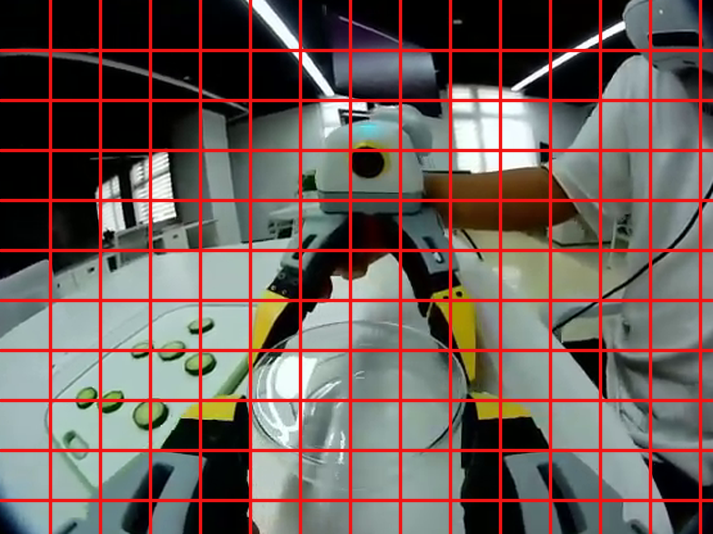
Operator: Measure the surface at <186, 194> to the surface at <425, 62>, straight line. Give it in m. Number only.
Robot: 4.12
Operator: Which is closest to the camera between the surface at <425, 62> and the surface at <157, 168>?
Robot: surface at <425, 62>
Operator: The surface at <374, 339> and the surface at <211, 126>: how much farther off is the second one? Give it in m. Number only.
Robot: 3.38
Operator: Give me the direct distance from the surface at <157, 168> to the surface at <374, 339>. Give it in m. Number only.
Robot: 5.34
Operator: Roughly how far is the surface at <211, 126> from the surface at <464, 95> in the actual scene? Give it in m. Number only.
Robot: 4.34
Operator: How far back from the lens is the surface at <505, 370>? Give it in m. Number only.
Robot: 0.17
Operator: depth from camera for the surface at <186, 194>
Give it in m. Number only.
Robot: 3.67
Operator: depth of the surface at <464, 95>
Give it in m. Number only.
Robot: 3.81
